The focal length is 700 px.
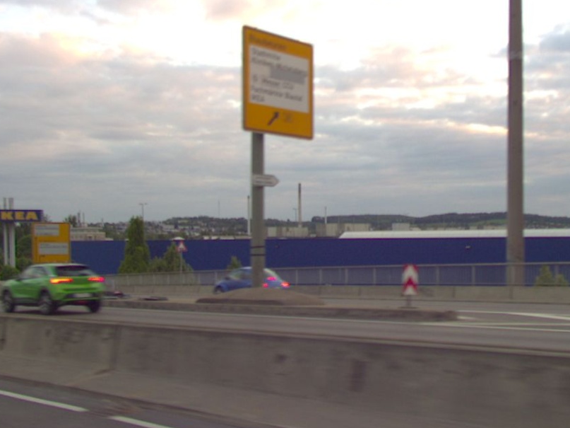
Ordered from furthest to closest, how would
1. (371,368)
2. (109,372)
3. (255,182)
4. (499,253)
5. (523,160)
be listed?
(499,253) > (523,160) > (255,182) > (109,372) > (371,368)

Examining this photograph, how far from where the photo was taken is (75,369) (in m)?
10.0

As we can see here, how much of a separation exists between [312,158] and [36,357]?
527 inches

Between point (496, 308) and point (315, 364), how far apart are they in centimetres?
1946

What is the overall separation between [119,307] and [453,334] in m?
10.1

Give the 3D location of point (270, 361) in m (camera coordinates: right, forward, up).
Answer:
(-0.15, 7.43, -1.53)

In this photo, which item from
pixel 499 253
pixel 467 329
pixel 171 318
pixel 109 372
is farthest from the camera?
pixel 499 253

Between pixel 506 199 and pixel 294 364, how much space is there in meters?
25.5

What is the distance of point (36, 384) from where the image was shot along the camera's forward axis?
9670mm

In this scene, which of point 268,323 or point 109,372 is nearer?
point 109,372

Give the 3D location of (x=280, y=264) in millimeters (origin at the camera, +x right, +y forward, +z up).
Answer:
(-376, 78891, -5534)

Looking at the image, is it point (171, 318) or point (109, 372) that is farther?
point (171, 318)

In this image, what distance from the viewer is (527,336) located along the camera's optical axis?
545 inches

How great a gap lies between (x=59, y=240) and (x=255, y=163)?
1770 inches

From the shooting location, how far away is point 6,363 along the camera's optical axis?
451 inches

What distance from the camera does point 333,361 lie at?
677 centimetres

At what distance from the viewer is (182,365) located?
27.5ft

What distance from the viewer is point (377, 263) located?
6973 cm

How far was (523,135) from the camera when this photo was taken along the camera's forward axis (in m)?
30.6

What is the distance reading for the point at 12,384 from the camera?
32.2ft

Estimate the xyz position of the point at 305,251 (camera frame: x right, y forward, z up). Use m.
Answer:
(2.30, 76.37, -3.95)

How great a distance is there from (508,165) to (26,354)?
24.4 m

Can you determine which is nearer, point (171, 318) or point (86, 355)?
point (86, 355)
